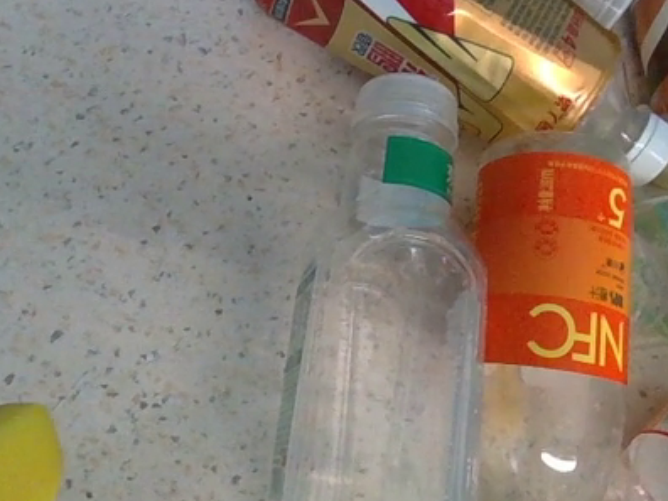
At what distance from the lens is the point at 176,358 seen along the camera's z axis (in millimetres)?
235

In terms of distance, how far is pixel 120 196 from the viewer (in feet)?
0.803

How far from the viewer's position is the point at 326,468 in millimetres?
188

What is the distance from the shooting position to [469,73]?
0.239 m

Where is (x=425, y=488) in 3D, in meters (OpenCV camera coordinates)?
(0.026, 0.067, 0.189)

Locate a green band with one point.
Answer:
[417,166]

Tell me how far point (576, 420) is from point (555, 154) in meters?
0.090

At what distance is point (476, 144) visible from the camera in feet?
0.912

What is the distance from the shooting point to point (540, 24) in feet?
0.765

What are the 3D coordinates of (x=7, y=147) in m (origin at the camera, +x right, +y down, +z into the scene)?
(-0.117, -0.037, 0.240)

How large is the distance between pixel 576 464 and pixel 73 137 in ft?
0.689

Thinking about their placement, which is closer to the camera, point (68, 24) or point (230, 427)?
point (230, 427)

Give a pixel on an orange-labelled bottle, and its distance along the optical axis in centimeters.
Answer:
(554,338), 20.9 centimeters

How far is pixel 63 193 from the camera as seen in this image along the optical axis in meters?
0.240

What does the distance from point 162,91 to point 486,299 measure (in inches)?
5.83

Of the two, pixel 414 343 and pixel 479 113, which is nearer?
pixel 414 343

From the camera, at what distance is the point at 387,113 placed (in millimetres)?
233

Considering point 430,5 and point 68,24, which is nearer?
point 430,5

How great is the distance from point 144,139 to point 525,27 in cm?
14.9
